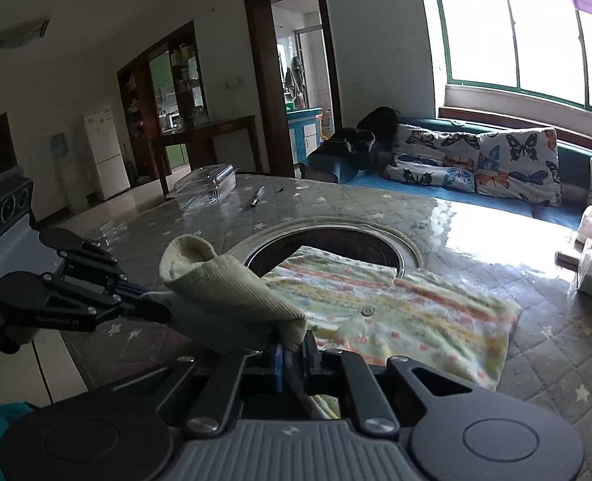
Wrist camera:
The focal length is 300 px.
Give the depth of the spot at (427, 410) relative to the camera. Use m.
Depth: 0.055 m.
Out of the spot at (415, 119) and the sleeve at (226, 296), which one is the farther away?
The spot at (415, 119) is the farther one.
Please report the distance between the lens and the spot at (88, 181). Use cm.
Close to 398.9 cm.
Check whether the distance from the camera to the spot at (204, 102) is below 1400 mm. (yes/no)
No.
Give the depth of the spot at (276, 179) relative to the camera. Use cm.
The depth is 89.3 cm.
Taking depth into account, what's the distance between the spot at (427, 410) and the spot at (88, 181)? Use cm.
I get 529.9 cm.
